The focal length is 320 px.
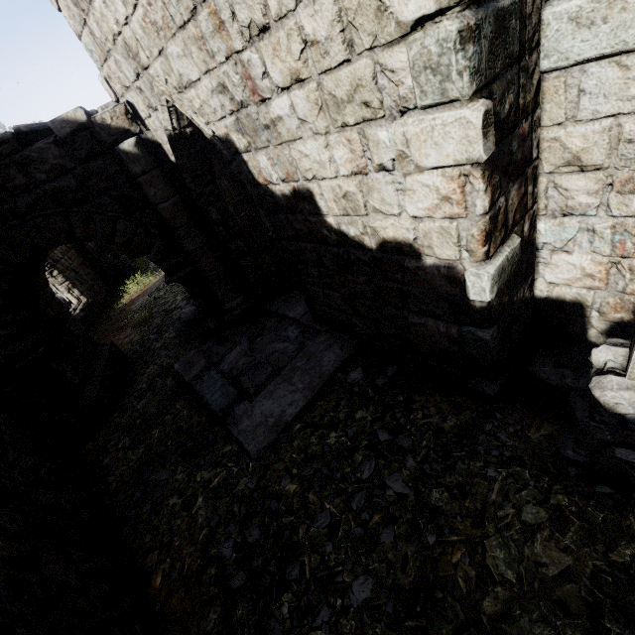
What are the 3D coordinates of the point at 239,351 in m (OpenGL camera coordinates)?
(-1.56, -0.69, -6.36)

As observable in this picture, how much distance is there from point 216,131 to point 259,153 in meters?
0.80

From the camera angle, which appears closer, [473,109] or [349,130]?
[473,109]

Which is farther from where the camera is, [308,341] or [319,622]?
[308,341]

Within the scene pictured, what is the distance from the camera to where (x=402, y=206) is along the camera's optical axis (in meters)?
2.85

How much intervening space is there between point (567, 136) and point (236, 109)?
319 cm

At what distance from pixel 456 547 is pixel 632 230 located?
3.16 metres

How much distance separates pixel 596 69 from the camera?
7.52 feet

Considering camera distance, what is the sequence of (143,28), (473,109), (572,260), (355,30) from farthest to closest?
(143,28)
(572,260)
(355,30)
(473,109)

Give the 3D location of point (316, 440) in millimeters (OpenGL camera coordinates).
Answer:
(-20, -1639, -4246)

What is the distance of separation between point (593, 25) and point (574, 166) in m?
0.97

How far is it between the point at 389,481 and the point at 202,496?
2579 mm

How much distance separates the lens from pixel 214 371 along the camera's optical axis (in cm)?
618

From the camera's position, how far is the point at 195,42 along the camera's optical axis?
128 inches

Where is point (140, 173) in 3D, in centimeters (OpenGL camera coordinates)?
(-299, 244, -537)

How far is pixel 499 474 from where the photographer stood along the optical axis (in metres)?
3.09

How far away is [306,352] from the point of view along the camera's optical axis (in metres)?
5.50

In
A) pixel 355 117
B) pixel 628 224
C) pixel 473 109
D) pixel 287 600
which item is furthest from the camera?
pixel 287 600

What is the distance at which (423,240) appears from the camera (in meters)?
2.94

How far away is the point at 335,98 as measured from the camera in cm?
258

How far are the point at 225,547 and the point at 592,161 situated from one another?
5.17m

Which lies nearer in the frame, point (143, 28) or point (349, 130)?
point (349, 130)

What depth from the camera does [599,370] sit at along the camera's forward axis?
2.54 metres
